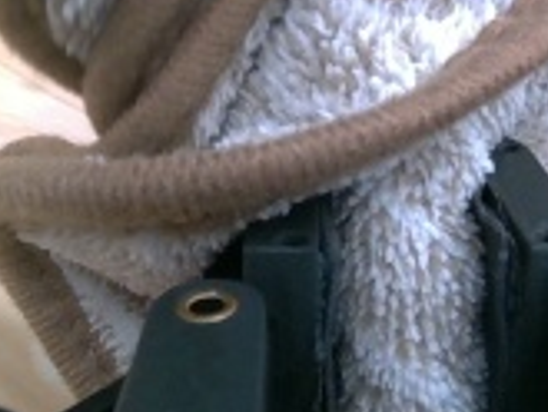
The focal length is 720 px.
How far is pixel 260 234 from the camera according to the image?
0.254 feet

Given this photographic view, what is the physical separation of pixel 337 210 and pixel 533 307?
2.4cm

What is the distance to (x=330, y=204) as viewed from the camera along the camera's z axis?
83 millimetres

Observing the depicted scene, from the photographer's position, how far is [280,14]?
79mm

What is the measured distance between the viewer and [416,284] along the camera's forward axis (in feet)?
0.26

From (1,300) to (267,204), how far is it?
8.0 cm

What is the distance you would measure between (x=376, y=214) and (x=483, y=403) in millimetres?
23

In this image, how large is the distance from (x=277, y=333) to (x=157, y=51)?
3.3cm

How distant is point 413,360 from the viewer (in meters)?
0.08

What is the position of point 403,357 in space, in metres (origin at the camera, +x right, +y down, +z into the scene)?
(0.014, 0.016, 0.078)

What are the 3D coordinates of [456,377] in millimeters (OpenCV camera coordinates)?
(20, 18, 78)

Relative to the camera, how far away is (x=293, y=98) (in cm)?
8.0

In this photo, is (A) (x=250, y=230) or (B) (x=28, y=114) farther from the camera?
(B) (x=28, y=114)

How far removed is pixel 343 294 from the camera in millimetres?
81

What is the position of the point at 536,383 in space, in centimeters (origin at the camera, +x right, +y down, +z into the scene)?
(2.7, 1.8, 7.5)

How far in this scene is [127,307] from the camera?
0.295ft

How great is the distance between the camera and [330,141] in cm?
7.6

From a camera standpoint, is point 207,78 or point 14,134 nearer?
point 207,78

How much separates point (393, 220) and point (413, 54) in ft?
0.06
